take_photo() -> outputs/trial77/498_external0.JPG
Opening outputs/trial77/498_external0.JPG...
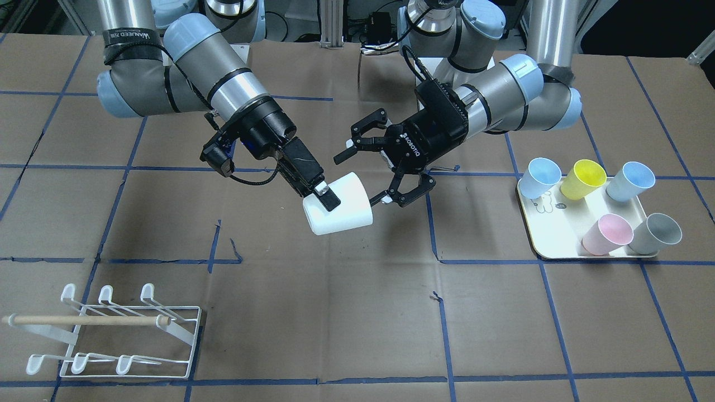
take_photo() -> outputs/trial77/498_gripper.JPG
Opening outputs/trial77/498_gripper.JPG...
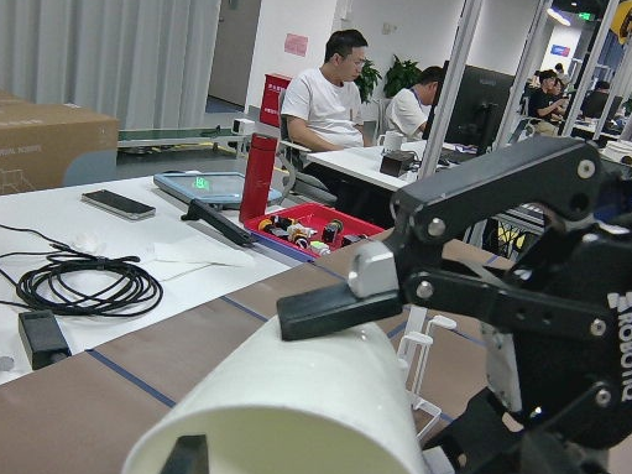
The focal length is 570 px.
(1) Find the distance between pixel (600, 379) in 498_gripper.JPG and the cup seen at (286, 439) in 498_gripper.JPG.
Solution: 10.7 centimetres.
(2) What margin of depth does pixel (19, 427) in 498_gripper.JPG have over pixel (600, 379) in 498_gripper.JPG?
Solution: 37.4 centimetres.
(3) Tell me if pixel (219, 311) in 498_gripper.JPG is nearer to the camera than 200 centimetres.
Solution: Yes.
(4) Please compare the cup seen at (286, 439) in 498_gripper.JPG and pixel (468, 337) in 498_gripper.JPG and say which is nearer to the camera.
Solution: The cup seen at (286, 439) in 498_gripper.JPG.
